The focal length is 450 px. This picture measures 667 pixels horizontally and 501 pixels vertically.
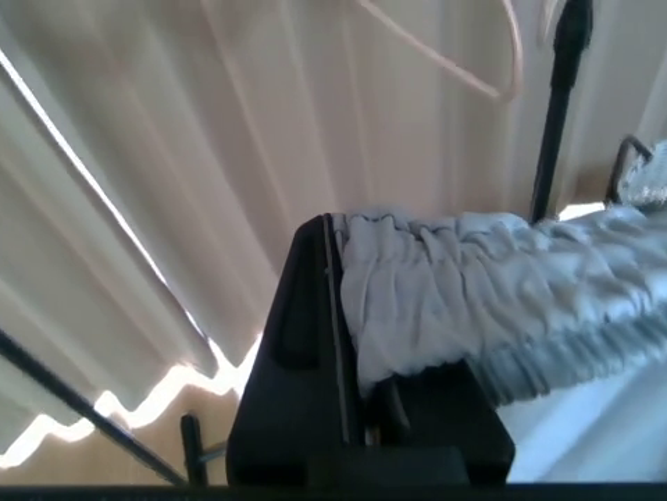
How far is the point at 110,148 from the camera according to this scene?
2.272 ft

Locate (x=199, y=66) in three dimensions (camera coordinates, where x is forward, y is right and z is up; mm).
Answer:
(660, -202, 275)

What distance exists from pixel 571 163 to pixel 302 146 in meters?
0.650

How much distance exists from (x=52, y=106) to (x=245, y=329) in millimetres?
636

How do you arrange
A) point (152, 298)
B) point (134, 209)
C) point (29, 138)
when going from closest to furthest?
point (29, 138)
point (134, 209)
point (152, 298)

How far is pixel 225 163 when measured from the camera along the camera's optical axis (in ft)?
2.566

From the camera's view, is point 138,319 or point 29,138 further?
point 138,319

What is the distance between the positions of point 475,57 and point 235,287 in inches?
25.71

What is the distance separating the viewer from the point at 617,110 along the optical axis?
100.0 centimetres

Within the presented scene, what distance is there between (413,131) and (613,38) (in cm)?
41.2

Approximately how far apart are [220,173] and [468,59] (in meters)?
0.481

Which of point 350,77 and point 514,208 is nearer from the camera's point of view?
point 350,77

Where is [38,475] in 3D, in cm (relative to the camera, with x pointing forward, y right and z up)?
(105.4, -72.6, -55.3)

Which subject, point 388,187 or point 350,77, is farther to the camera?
point 388,187

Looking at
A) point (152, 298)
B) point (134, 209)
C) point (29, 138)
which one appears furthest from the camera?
point (152, 298)

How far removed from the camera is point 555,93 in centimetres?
67.5

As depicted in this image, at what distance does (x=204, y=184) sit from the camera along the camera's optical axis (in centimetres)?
79.7

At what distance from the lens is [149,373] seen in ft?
3.551

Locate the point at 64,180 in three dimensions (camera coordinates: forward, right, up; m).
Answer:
(0.704, -0.439, 0.114)

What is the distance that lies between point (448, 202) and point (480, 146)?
0.139m

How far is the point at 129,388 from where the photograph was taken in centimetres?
108.6

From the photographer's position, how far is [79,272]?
2.691ft

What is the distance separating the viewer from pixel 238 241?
2.984ft
